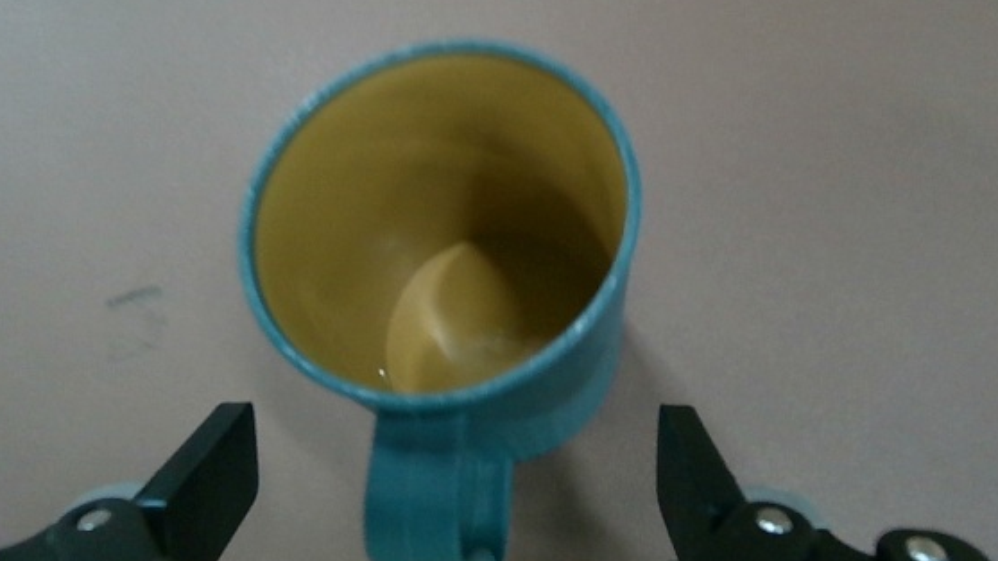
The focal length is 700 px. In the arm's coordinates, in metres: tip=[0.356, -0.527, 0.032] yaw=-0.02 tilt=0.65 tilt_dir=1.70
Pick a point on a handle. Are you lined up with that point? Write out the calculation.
Handle: at (436, 515)
Where the gripper would land if lowered straight down: (456, 446)
Error right in the picture ≈ 0.001 m
Error up in the picture ≈ -0.018 m
Picture right, in the arm's axes = (cos(yaw), sin(yaw)) = (cos(-0.02), sin(-0.02)) = (1.000, -0.020)
Picture up, in the arm's axes = (-sin(yaw), cos(yaw)) = (0.020, 1.000)
Move = error right × picture right + error up × picture up = 0.001 × (1.000, -0.020) + (-0.018) × (0.020, 1.000) = (0.001, -0.018) m
Target = tip + move = (0.356, -0.527) + (0.001, -0.018) = (0.357, -0.545) m
Length of the move = √(0.001² + (-0.018)²) = 0.018 m
Lined up (within 0.02 m)? 0.018 < 0.02, so yes
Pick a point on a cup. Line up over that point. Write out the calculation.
Cup: at (445, 203)
Where the gripper would land if lowered straight down: (456, 446)
Error right in the picture ≈ -0.005 m
Error up in the picture ≈ 0.070 m
Picture right, in the arm's axes = (cos(yaw), sin(yaw)) = (cos(-0.02), sin(-0.02)) = (1.000, -0.020)
Picture up, in the arm's axes = (-sin(yaw), cos(yaw)) = (0.020, 1.000)
Move = error right × picture right + error up × picture up = -0.005 × (1.000, -0.020) + 0.070 × (0.020, 1.000) = (-0.004, 0.070) m
Target = tip + move = (0.356, -0.527) + (-0.004, 0.070) = (0.352, -0.457) m
Length of the move = √((-0.004)² + 0.070²) = 0.070 m
Lined up already (within 0.02 m)? 0.070 ≥ 0.02, so no
